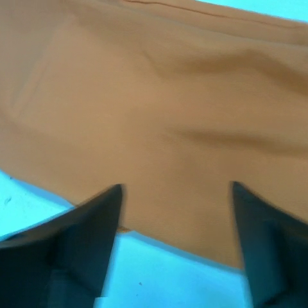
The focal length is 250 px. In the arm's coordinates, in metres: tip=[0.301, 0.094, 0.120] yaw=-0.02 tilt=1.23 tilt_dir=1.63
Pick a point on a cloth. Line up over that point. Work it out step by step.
Cloth: at (191, 115)
Where the gripper would land: (202, 210)
Error right in the image ≈ -0.008 m
Error up in the image ≈ 0.099 m
Image right, in the arm's axes = (cos(yaw), sin(yaw)) = (cos(-0.02), sin(-0.02)) = (1.000, -0.020)
Image up, in the arm's axes = (-sin(yaw), cos(yaw)) = (0.020, 1.000)
Move = error right × image right + error up × image up = -0.008 × (1.000, -0.020) + 0.099 × (0.020, 1.000) = (-0.006, 0.099) m
Target = tip + move = (0.301, 0.094) + (-0.006, 0.099) = (0.295, 0.193) m
Distance to move = √((-0.006)² + 0.099²) = 0.099 m
Lined up to begin with (within 0.02 m)? 0.099 ≥ 0.02, so no
